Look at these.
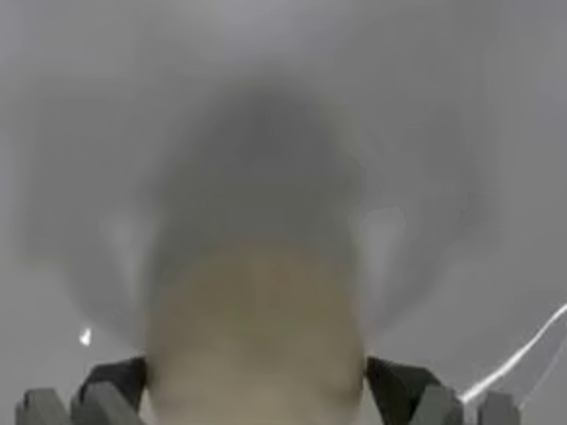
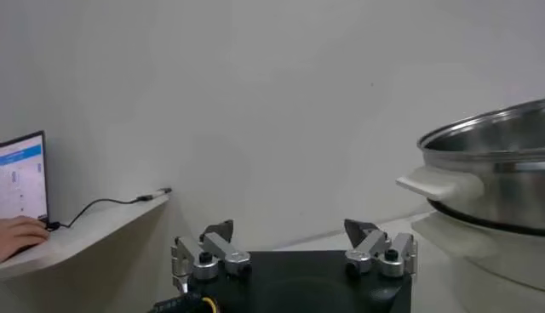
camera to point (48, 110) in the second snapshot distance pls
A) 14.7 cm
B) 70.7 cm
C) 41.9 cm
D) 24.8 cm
B
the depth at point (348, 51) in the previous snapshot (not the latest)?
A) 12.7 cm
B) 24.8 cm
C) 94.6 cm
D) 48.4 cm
B
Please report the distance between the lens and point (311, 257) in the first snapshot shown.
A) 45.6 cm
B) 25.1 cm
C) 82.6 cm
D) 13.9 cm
B
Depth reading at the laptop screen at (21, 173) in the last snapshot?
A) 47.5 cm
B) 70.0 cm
B
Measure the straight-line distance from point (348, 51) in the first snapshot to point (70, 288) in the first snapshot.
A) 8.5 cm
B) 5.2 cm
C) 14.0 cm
C
